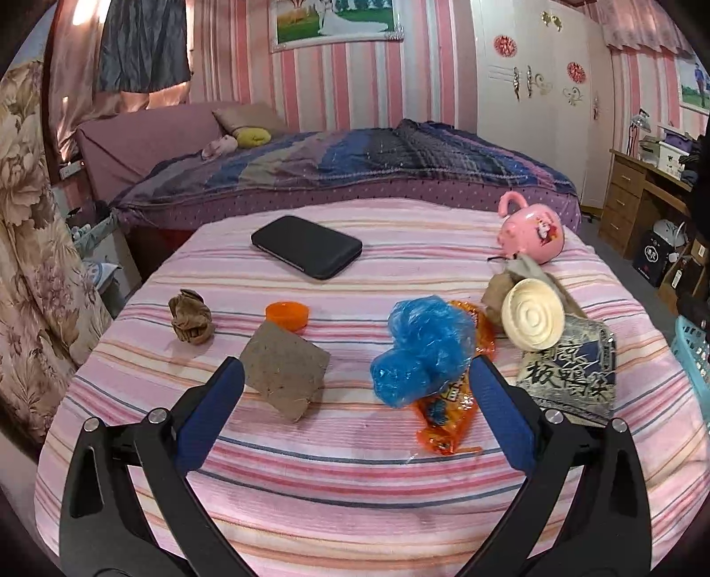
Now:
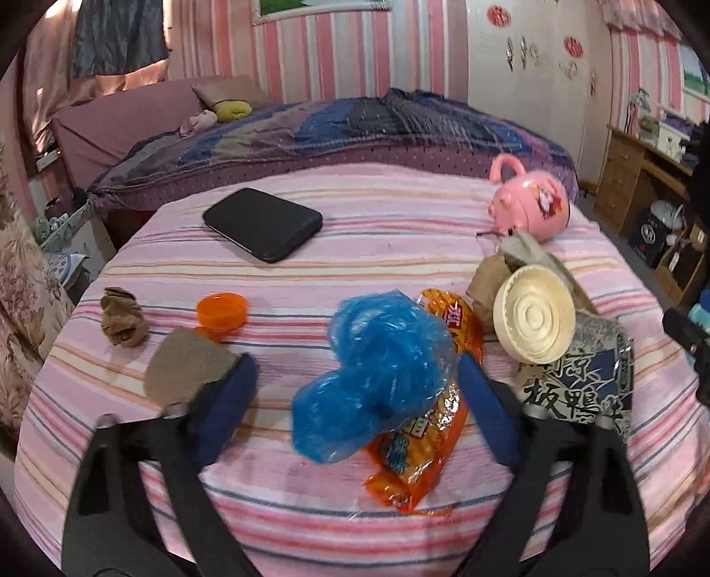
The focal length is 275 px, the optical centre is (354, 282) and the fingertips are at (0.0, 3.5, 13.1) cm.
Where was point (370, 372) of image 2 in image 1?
[423, 345]
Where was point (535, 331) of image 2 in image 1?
[534, 328]
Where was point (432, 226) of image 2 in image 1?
[451, 252]
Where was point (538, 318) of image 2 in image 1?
[535, 318]
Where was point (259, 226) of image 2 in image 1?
[308, 249]
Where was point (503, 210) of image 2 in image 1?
[509, 238]
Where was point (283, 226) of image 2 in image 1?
[329, 250]
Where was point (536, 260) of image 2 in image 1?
[534, 276]
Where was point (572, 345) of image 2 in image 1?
[563, 338]
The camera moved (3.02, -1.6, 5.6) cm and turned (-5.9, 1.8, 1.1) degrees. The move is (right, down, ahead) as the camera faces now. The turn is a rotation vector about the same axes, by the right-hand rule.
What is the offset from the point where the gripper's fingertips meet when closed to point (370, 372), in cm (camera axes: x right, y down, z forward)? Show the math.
In image 1: (423, 345)
Lens distortion: small
With the camera's turn undone = (423, 345) rotated by (5.9, -1.8, -1.1) degrees = (414, 314)
Shift in y = 314 - 372 = -58 px
Pixels from centre = 314 - 282 = 32 px
Depth = (focal length × move down - pixels from centre × move ahead) / shift = (275 × (-1.6) - 32 × 5.6) / (-58) = (-440 - 179.2) / (-58) = -619.2 / (-58) = 10.7 cm
Right of the camera = (x - centre x) × depth / focal length = (370 - 354) × 10.7 / 275 = 0.6 cm
Down from the camera = (y - centre y) × depth / focal length = (372 - 282) × 10.7 / 275 = 3.5 cm
From the fingertips = (right, down, depth) - fingertips = (0.6, 3.5, 10.7) - (0.0, 3.5, 13.1) = (0.6, 0.0, -2.4) cm
Between the fingers? yes
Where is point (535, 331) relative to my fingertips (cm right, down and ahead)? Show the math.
In image 1: (534, 328)
Lens distortion: large, but it mostly cancels out here
With the camera's turn undone = (534, 328) rotated by (5.9, -1.8, -1.1) degrees = (521, 295)
Shift in y = 295 - 331 = -36 px
Pixels from centre = 295 - 282 = 13 px
Depth = (focal length × move down - pixels from centre × move ahead) / shift = (275 × (-1.6) - 13 × 5.6) / (-36) = (-440 - 72.8) / (-36) = -512.8 / (-36) = 14.2 cm
Right of the camera ≈ 11.2 cm
Down from the camera ≈ 3.0 cm
From the fingertips = (right, down, depth) - fingertips = (11.2, 3.0, 14.2) - (0.0, 3.5, 13.1) = (11.2, -0.5, 1.1) cm
Between the fingers? no
